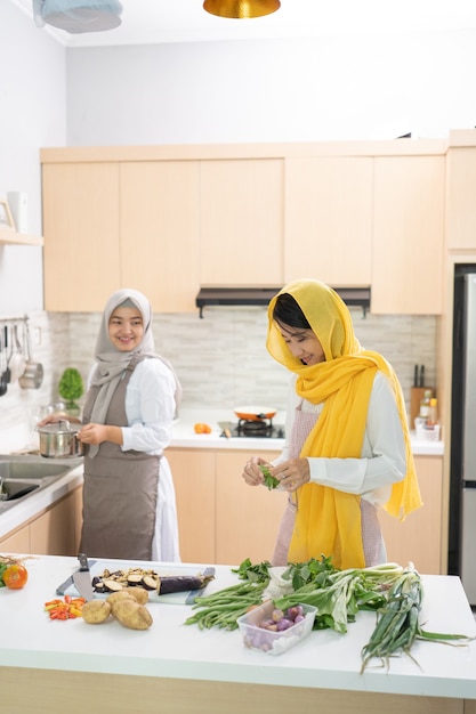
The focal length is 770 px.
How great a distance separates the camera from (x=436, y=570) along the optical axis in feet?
12.2

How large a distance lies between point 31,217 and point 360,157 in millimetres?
1720

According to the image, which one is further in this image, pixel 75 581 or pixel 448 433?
pixel 448 433

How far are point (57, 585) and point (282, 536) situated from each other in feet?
2.30

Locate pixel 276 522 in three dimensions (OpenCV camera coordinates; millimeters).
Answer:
(194, 832, 3861)

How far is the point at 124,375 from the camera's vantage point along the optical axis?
10.4 feet

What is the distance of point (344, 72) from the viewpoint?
13.8 feet

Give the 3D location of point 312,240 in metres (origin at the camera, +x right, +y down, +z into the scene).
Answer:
(0.38, -0.60, 3.95)

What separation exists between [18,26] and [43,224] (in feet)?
3.22

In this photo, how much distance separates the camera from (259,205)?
13.1 ft

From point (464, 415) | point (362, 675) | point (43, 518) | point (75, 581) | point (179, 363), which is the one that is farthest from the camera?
point (179, 363)

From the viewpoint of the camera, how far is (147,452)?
3.14 meters

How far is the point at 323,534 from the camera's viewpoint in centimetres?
221

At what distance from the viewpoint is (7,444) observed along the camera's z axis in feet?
11.9

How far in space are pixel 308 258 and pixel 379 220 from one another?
0.40 meters

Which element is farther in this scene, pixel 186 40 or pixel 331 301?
pixel 186 40

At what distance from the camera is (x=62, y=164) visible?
411cm

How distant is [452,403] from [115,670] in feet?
8.18

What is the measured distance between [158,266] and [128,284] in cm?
19

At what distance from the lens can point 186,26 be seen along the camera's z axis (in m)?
4.19

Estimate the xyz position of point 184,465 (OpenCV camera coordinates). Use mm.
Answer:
(-270, 548, 3877)

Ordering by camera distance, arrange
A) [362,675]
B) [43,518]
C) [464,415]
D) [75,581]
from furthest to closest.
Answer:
[464,415]
[43,518]
[75,581]
[362,675]

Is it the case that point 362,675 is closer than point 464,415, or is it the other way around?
point 362,675
